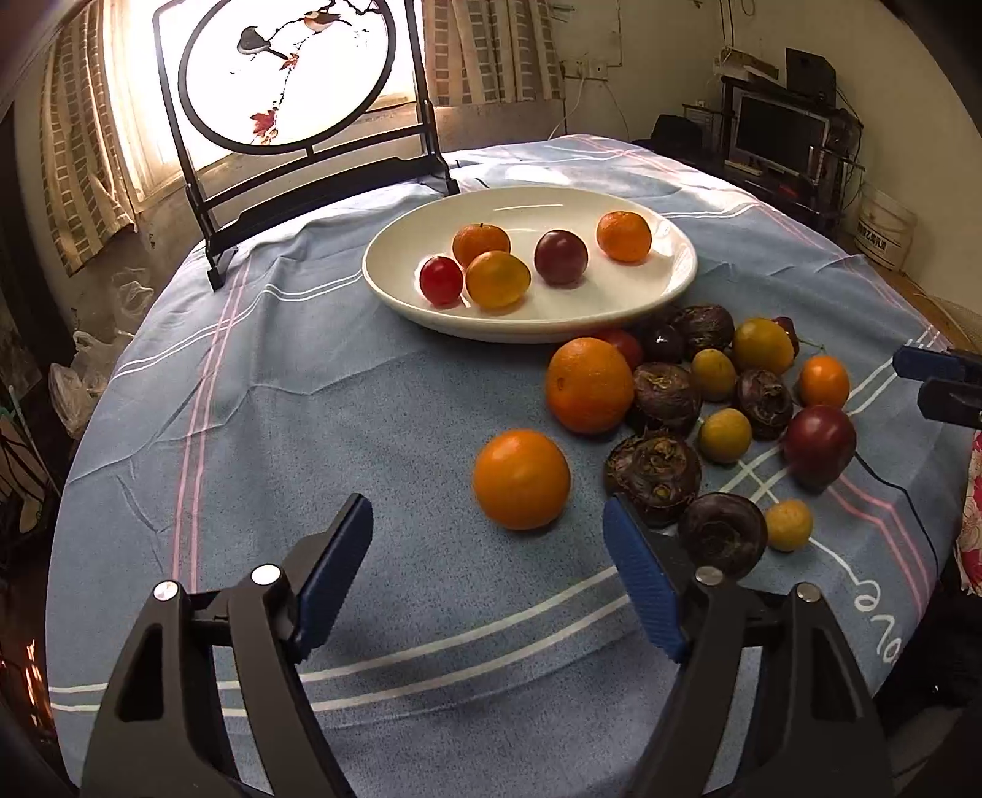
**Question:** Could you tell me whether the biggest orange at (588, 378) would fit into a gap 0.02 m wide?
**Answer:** No.

